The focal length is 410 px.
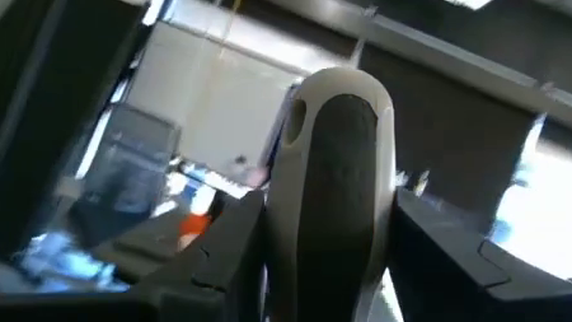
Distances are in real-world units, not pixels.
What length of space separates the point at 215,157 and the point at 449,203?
1961 mm

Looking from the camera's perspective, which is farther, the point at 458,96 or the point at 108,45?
the point at 458,96

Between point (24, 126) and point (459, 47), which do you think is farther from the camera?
point (459, 47)

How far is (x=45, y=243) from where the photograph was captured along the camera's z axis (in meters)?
2.588

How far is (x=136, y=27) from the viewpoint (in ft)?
8.614

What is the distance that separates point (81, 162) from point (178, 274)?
107.55 inches

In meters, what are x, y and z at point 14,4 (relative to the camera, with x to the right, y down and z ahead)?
(-1.724, -0.993, 2.534)

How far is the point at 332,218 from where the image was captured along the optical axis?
89 millimetres

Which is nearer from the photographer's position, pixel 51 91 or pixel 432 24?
pixel 51 91

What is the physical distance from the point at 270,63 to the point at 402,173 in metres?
1.425

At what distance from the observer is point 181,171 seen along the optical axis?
2.774 meters

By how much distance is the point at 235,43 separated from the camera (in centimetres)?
309.3

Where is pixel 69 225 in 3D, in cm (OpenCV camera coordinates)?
(-110.1, 32.6, 210.2)

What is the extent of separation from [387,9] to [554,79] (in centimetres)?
150.8

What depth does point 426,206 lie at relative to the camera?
9.1 cm

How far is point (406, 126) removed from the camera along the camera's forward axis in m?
3.359

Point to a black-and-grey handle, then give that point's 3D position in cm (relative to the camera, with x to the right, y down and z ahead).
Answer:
[332,186], at (1.0, 0.5, 8.9)

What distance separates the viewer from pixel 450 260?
0.068 m
